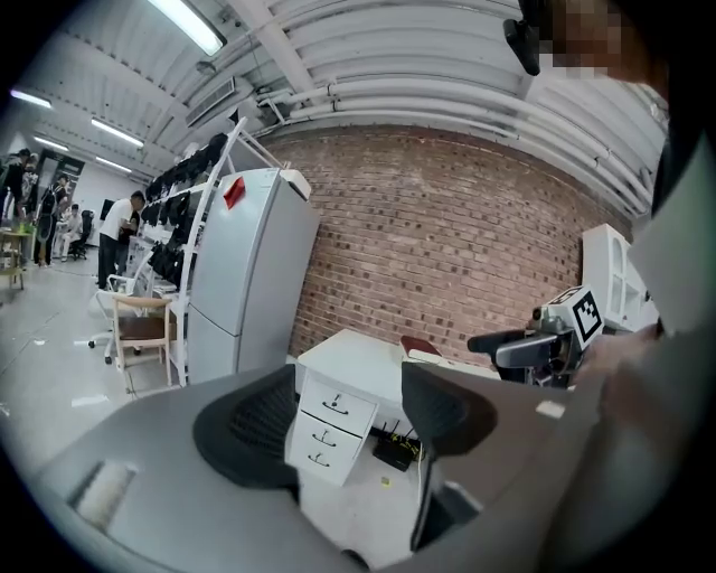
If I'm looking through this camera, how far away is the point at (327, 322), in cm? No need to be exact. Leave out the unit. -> 122
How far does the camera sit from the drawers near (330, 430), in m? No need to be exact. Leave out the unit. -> 0.59
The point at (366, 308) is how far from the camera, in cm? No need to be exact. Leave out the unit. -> 116
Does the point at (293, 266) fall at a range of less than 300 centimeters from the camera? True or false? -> true
